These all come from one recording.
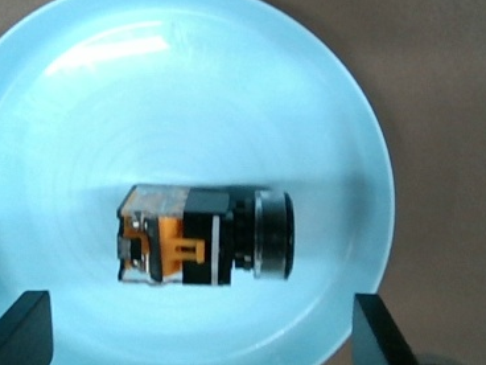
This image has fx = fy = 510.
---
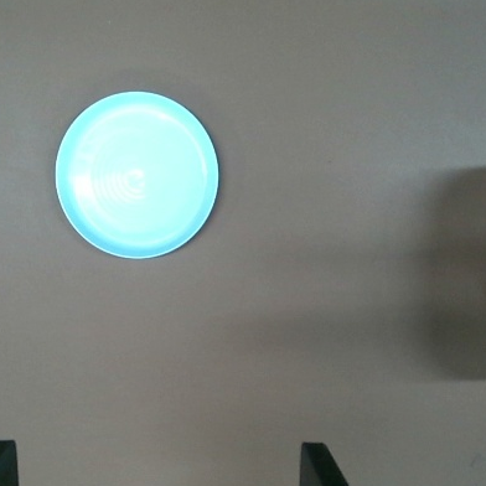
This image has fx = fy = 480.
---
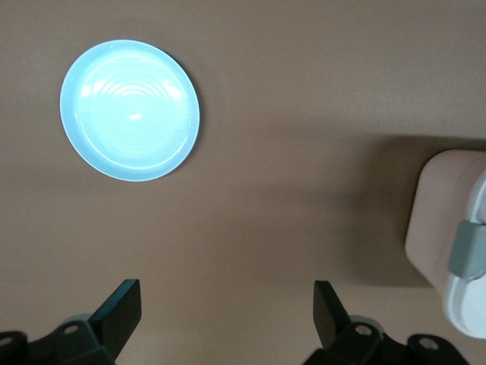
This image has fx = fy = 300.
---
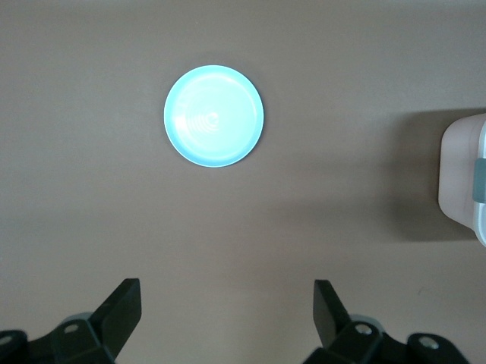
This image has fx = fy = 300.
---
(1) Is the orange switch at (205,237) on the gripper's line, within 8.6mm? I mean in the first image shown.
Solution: no
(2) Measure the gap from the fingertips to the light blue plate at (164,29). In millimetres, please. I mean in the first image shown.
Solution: about 107mm
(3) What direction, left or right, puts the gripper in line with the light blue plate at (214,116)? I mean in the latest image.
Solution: left
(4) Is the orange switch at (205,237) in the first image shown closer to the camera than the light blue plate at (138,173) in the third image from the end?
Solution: yes
